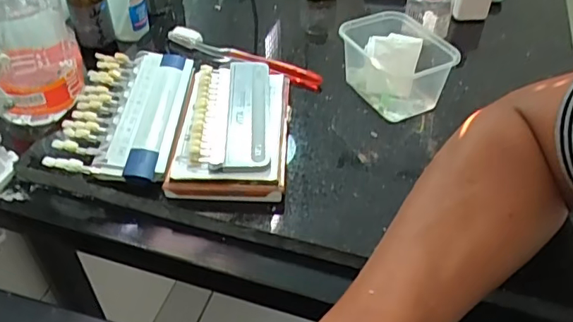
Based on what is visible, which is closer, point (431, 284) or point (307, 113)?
point (431, 284)

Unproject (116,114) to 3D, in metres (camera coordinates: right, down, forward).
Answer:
(-0.152, -0.042, 0.466)

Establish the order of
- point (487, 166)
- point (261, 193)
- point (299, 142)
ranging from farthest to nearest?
point (299, 142), point (261, 193), point (487, 166)

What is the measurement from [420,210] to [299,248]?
0.102 metres

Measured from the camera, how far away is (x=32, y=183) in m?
0.452

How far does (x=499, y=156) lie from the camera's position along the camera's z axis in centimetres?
34.9

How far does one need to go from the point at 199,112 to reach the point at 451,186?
0.221 metres

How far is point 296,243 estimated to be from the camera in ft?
1.289

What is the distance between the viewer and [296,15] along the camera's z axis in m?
0.667

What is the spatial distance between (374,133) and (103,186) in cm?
24.1

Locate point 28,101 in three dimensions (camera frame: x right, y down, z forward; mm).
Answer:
(-243, -56, 490)

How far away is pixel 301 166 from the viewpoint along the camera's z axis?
44.4cm

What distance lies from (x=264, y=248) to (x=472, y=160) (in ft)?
0.558

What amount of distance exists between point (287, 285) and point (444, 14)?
1.172 feet

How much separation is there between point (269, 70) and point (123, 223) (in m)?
0.210

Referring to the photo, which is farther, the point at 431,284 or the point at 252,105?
the point at 252,105

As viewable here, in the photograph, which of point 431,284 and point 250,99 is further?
point 250,99

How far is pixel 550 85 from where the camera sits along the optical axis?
1.194 feet

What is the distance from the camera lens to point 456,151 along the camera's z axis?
0.363 metres

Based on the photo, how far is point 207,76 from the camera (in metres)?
0.491

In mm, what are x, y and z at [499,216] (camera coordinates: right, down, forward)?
(136, 35, 330)

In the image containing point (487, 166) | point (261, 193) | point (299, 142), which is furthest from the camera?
point (299, 142)

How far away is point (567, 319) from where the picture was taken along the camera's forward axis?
35.8cm
